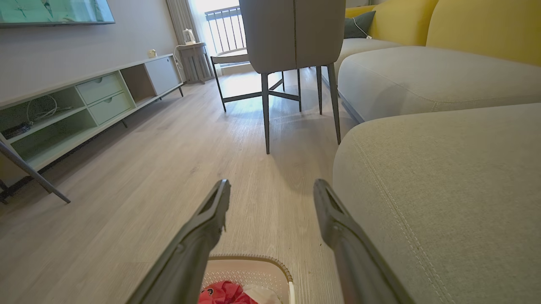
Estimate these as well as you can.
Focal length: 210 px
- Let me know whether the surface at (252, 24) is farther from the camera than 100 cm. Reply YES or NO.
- NO
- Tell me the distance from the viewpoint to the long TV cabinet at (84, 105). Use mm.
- approximately 1427 mm
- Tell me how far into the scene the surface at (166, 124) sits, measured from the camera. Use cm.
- approximately 188.7 cm
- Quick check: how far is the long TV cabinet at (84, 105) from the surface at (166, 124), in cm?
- approximately 59.1 cm
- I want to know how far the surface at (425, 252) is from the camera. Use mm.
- approximately 243 mm
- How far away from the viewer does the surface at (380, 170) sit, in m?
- approximately 0.357 m
